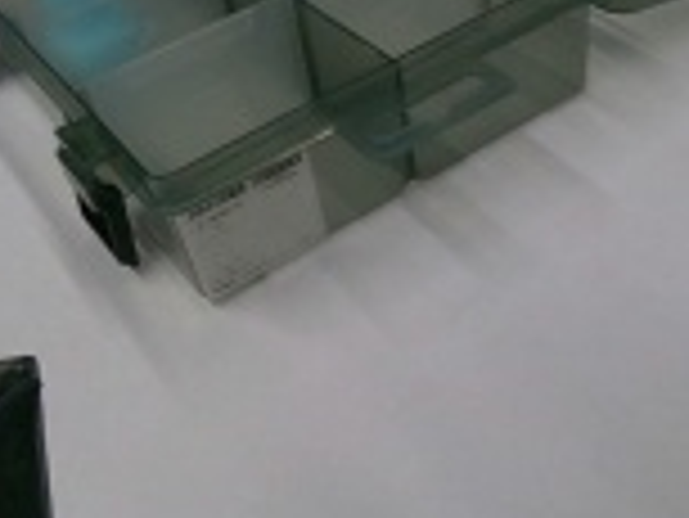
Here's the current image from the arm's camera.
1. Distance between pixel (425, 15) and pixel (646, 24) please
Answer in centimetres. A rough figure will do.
7 cm
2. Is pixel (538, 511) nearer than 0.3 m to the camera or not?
yes
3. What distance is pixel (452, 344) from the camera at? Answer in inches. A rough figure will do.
9 in
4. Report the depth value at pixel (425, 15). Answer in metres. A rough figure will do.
0.29 m
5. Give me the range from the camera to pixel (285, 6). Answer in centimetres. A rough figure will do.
27 cm
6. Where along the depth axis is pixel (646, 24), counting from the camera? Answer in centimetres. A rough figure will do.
30 cm
